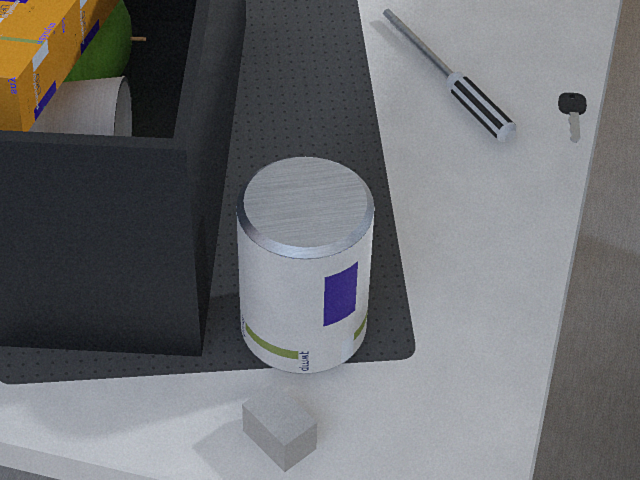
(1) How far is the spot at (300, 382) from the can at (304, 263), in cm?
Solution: A straight line from the spot at (300, 382) to the can at (304, 263) would be 10.2 cm long.
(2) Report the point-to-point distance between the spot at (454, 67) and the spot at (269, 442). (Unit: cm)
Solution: Measured in 3D, the distance from the spot at (454, 67) to the spot at (269, 442) is 34.4 cm.
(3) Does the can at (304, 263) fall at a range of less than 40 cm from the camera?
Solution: nope
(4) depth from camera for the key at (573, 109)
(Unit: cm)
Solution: The key at (573, 109) appears at a camera distance of 97.1 cm.
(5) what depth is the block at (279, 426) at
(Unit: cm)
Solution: The block at (279, 426) appears at a camera distance of 77.0 cm.
